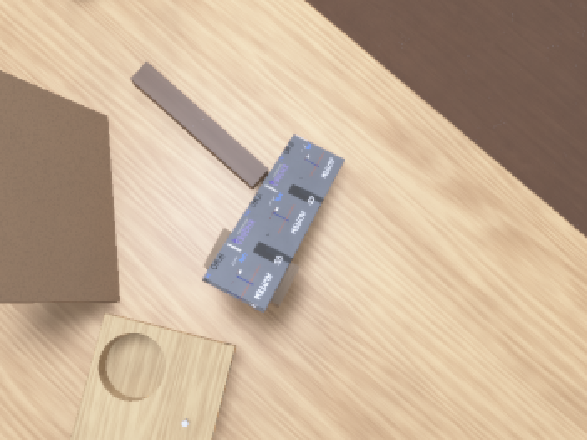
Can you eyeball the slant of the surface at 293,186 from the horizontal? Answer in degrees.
Around 29 deg
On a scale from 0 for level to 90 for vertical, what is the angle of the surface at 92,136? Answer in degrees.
Around 66 deg
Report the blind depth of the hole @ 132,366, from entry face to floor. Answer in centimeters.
Around 2 centimeters
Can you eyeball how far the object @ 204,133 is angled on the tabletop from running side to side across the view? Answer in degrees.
Around 42 deg
